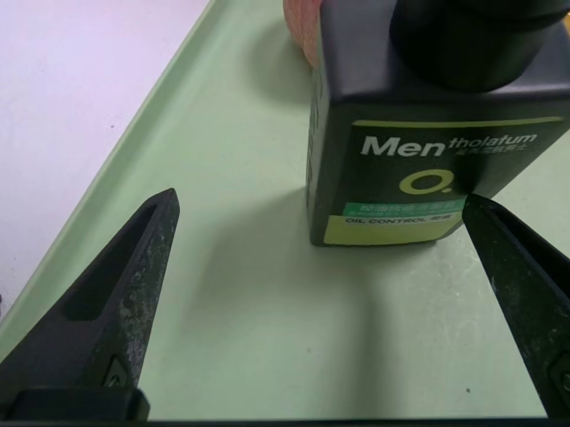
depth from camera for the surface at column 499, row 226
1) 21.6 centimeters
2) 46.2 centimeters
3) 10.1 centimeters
3
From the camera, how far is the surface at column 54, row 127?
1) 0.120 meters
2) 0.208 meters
2
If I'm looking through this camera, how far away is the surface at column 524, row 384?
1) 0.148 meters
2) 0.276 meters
1
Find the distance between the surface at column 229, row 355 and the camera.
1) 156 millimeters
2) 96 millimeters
1
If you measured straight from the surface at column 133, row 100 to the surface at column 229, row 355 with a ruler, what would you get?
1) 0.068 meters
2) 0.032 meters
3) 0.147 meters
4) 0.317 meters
3
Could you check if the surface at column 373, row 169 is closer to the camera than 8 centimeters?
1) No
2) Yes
1
